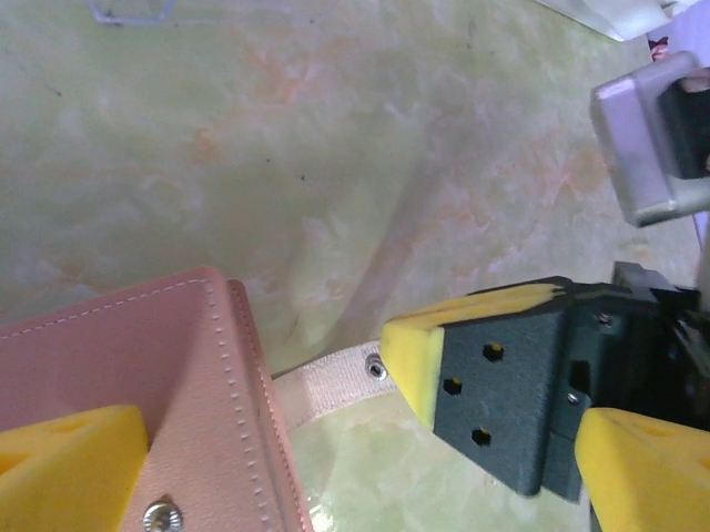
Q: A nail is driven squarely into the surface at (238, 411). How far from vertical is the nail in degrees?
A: 28
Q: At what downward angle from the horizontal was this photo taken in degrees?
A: 52
